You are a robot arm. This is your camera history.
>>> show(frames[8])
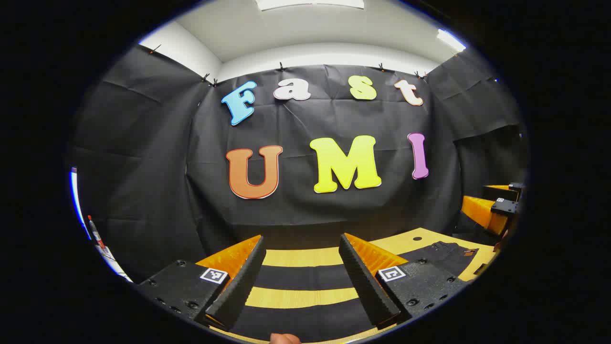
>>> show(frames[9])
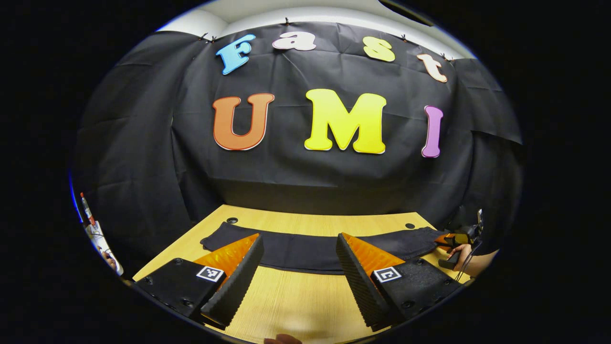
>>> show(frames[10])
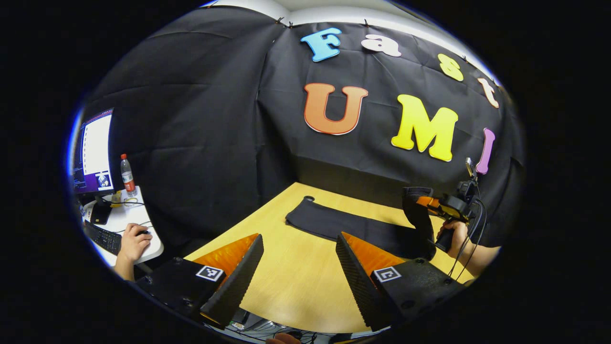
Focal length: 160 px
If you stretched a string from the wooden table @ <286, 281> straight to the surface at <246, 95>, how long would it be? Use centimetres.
90.1
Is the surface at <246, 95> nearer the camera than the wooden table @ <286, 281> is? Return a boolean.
false
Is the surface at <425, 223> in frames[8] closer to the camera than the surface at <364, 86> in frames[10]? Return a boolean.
false
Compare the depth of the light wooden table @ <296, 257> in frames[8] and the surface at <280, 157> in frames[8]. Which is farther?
surface at <280, 157> in frames[8]
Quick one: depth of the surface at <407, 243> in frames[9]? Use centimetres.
42.4
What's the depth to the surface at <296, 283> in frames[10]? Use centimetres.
26.1
